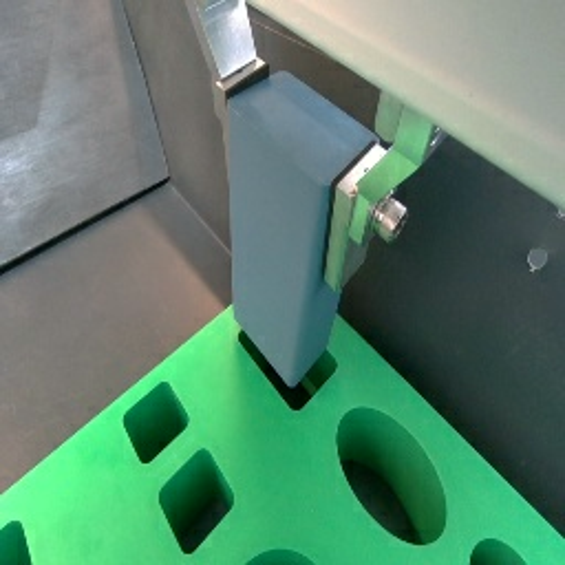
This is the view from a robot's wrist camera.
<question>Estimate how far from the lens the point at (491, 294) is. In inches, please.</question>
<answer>6.7 inches</answer>
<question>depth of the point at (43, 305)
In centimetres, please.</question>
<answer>28.5 centimetres</answer>
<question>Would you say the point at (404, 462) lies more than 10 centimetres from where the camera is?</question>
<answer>Yes</answer>
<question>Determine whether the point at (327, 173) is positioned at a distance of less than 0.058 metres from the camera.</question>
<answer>No</answer>
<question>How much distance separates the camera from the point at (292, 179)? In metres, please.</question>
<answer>0.117 metres</answer>
